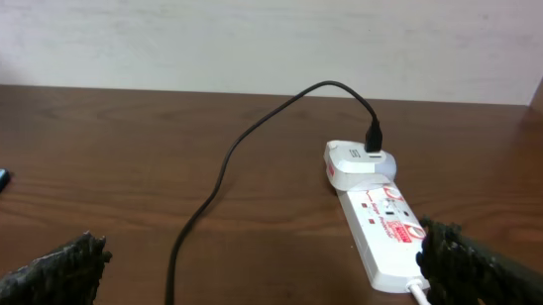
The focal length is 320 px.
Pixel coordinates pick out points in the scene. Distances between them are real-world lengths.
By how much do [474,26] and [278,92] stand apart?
0.36 meters

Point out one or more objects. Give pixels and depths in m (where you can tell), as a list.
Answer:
- pale wall (235, 16): 0.541 m
- black plug (373, 145): 0.351 m
- cable (223, 168)
- socket (380, 225): 0.310 m

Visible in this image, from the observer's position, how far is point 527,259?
12.74 inches

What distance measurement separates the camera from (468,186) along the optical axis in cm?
41.6

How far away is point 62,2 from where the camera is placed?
1.668 ft

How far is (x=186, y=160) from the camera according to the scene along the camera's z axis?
0.42 m

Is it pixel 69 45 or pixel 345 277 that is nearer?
pixel 345 277

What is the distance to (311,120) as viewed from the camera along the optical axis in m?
0.54

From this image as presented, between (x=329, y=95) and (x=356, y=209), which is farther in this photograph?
(x=329, y=95)

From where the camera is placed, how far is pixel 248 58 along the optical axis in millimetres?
581

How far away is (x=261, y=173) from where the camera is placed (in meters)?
0.41

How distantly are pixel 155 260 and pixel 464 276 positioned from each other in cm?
26.4

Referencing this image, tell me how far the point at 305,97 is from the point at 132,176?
0.36 m

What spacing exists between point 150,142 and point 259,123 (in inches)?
6.38

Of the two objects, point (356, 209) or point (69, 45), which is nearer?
point (356, 209)

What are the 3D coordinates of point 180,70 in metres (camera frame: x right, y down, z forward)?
(-0.169, -0.152, 0.585)

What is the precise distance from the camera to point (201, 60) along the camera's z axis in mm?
578

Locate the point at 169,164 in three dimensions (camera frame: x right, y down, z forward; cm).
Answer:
(-13.1, 1.6, 40.9)
